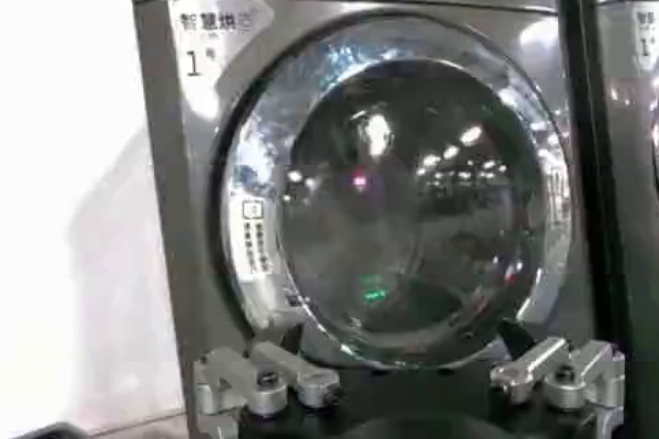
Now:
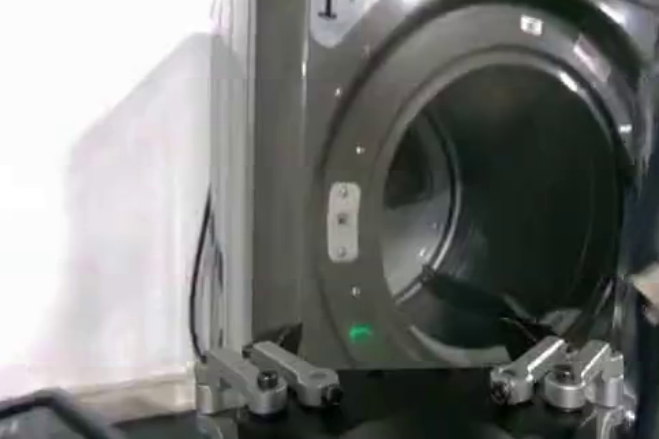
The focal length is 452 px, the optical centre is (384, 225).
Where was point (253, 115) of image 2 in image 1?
[152, 163]
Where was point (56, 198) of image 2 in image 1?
[64, 261]
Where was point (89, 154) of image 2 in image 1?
[87, 220]
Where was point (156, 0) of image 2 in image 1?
[127, 80]
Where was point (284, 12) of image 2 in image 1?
[162, 79]
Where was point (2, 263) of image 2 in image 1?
[25, 324]
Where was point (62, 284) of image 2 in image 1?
[77, 336]
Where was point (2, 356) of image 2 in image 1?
[34, 406]
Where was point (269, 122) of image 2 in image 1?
[165, 166]
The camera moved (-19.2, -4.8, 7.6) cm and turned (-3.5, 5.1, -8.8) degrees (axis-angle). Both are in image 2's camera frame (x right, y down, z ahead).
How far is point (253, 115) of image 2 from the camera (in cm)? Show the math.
Match in image 1: (152, 163)
Lens distortion: small
Without the rotation = (152, 163) rotated by (3.5, -5.1, 8.8) degrees = (111, 90)
Parallax in x = 111 - 253 = -142 px
Pixels from centre = 111 - 384 = -273 px
Depth = (focal length * move right - pixels from centre * move ahead) / parallax = (452 * (-19.2) - (-273) * 7.6) / (-142) = (-8678.4 - (-2074.8)) / (-142) = -6603.6 / (-142) = 46.5 cm
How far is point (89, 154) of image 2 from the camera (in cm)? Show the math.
Match in image 1: (87, 220)
Lens distortion: small
Without the rotation = (87, 220) rotated by (3.5, -5.1, 8.8) degrees = (31, 139)
Parallax in x = 31 - 89 = -58 px
Pixels from centre = 31 - 384 = -353 px
Depth = (focal length * move right - pixels from centre * move ahead) / parallax = (452 * (-19.2) - (-353) * 7.6) / (-58) = (-8678.4 - (-2682.8)) / (-58) = -5995.6 / (-58) = 103.4 cm
